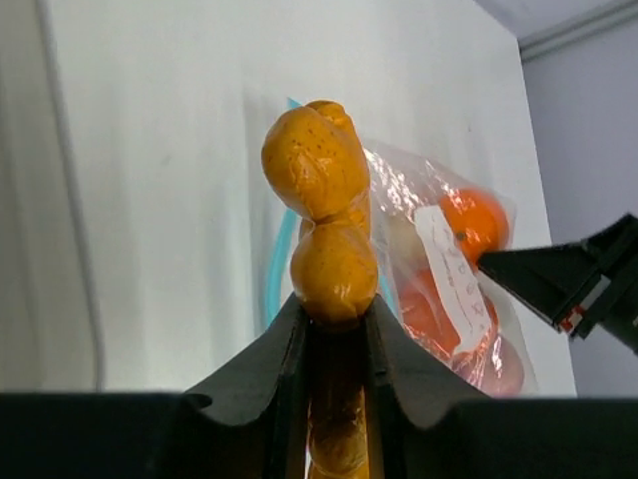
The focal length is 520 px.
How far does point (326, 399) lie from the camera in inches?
4.78

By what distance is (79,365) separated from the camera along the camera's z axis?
0.249 m

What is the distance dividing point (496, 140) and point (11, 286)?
58.7cm

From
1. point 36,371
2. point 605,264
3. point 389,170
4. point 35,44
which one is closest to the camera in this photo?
point 36,371

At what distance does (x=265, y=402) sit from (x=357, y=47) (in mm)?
443

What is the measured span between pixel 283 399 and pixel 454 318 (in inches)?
11.60

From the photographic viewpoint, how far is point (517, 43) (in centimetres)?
80.7

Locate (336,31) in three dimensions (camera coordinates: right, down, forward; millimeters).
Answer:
(15, -181, 449)

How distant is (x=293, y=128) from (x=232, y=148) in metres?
0.233

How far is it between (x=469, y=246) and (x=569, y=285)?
0.269 ft

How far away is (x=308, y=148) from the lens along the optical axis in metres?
0.115

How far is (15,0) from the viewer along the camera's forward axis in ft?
0.845

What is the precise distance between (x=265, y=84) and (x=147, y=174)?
12.4cm

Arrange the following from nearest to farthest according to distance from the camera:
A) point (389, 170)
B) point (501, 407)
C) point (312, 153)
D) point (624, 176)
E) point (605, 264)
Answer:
point (501, 407) → point (312, 153) → point (605, 264) → point (389, 170) → point (624, 176)

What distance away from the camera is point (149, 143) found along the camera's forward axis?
0.297 meters

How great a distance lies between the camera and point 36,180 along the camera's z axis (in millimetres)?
250

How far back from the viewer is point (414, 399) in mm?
73

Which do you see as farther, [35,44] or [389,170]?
[389,170]

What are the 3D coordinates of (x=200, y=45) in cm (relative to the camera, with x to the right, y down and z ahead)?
(-7.6, -12.4, 33.6)

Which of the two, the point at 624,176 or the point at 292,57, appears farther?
the point at 624,176

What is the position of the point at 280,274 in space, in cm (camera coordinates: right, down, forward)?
(-2.5, 2.3, 34.7)

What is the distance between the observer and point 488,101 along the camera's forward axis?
0.672 m
